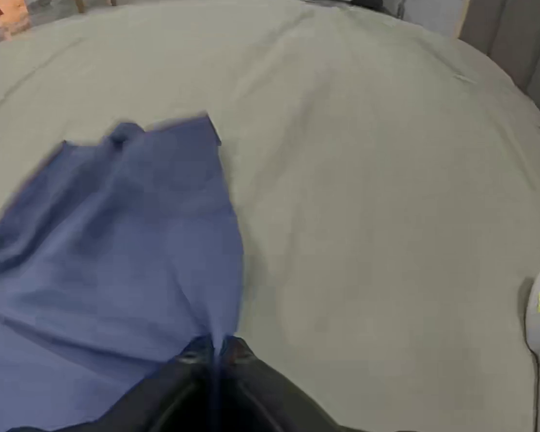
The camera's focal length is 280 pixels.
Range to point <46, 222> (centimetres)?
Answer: 13.3
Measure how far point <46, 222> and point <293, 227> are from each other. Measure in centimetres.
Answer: 15.3
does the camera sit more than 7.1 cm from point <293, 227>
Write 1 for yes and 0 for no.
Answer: 1
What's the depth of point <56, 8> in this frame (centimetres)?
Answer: 318.5
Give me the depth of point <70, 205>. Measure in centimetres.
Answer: 14.0
